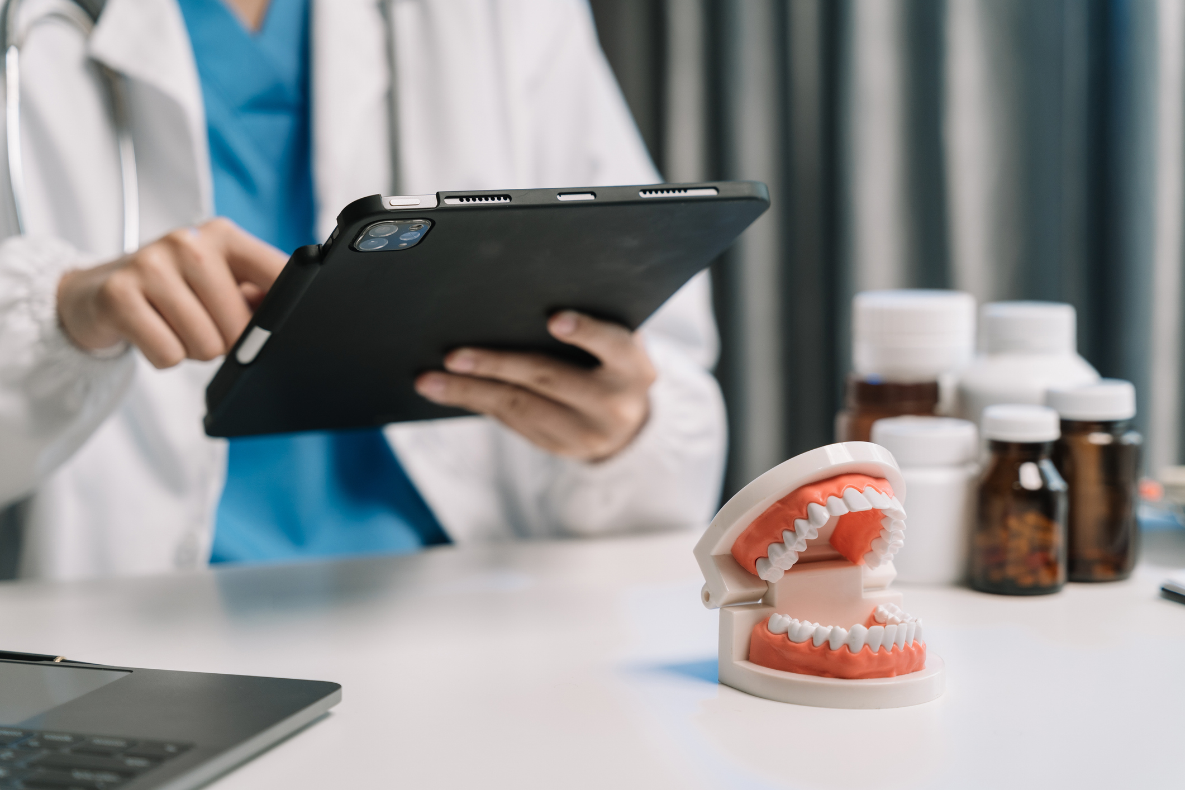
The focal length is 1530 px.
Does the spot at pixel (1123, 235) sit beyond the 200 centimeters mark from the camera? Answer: no
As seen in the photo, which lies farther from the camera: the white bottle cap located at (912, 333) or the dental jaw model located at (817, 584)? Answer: The white bottle cap is deeper.
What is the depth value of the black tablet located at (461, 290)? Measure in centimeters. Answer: I'd say 61.7 centimeters.
